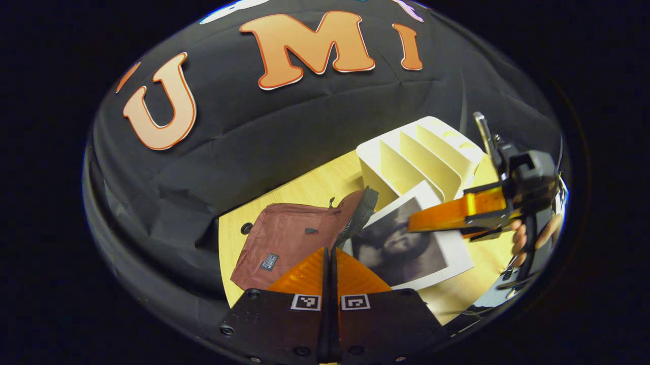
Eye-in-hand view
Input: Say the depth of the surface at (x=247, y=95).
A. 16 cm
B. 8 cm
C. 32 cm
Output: C
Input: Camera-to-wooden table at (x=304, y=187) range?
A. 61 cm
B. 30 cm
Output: A
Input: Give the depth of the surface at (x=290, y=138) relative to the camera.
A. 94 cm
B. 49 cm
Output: B
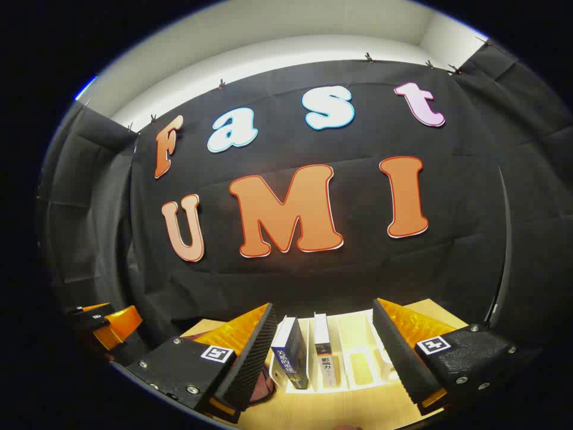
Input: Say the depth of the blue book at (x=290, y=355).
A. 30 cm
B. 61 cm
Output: A
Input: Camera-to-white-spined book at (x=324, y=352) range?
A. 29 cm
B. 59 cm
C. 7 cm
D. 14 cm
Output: A
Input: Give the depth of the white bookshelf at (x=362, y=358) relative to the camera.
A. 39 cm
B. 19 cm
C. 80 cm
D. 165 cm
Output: A
